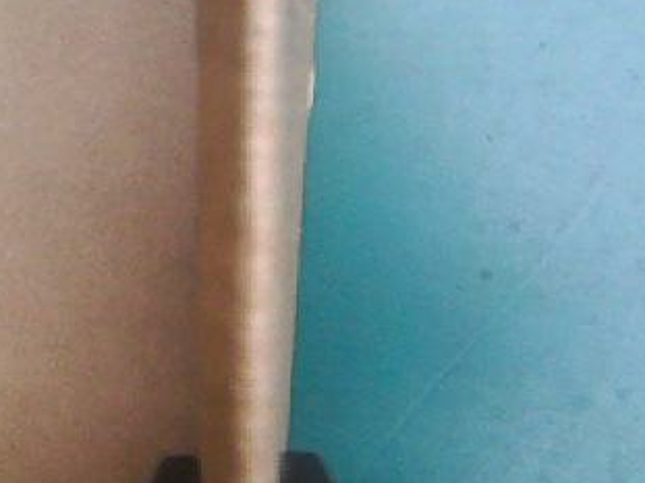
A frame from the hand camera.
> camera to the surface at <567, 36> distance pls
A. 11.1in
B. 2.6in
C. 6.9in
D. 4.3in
C. 6.9in
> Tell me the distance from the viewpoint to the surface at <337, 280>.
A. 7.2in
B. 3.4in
A. 7.2in
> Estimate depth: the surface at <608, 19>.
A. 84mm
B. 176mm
B. 176mm
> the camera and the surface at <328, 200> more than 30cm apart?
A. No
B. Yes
A. No
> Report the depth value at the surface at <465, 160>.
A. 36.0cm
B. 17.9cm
B. 17.9cm
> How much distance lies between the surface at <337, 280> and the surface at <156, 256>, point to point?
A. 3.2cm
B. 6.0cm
A. 3.2cm
